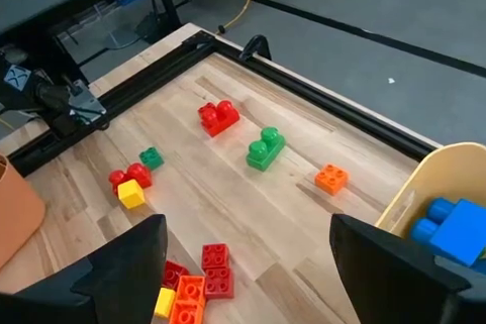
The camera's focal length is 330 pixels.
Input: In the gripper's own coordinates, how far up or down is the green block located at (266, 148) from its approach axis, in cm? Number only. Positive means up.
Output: -9
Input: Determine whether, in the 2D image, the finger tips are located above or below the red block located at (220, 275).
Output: above
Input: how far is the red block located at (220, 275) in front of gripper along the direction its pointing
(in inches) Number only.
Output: 9
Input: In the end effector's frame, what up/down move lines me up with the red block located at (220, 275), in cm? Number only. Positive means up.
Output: -20
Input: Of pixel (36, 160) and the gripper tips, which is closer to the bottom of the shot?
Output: the gripper tips
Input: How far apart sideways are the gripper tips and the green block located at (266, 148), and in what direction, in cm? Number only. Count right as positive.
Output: +6
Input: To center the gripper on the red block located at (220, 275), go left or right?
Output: left
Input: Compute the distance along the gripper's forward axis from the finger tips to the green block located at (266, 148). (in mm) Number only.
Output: 381
